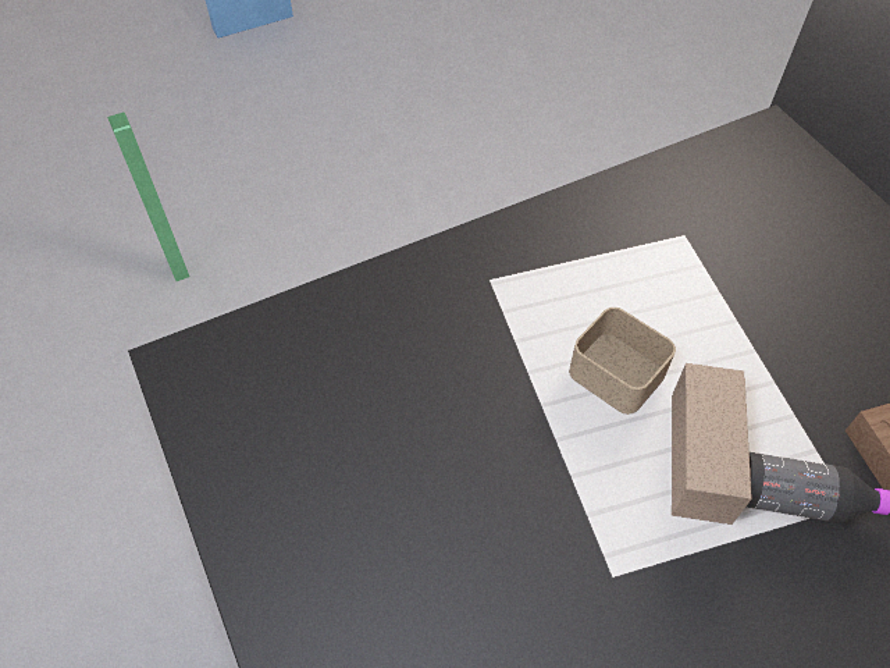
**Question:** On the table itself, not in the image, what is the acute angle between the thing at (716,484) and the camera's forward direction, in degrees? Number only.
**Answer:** 9

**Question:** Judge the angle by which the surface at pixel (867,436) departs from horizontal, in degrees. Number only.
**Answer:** 89

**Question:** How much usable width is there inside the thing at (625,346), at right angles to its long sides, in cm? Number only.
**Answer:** 9.4

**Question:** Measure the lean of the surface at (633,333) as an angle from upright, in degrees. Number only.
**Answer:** 0

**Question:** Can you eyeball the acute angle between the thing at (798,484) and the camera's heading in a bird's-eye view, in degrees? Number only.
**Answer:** 80

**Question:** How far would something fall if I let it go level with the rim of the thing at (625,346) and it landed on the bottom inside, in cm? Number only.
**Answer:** 6.2

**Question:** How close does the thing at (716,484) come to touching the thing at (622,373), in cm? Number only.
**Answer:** 2.1

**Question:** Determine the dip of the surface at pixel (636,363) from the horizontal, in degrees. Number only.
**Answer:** 0

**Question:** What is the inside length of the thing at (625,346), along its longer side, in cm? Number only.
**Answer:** 10.7

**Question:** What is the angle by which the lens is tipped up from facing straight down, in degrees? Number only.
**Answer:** 35

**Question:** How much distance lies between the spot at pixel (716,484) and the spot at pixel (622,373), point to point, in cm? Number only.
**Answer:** 23.0

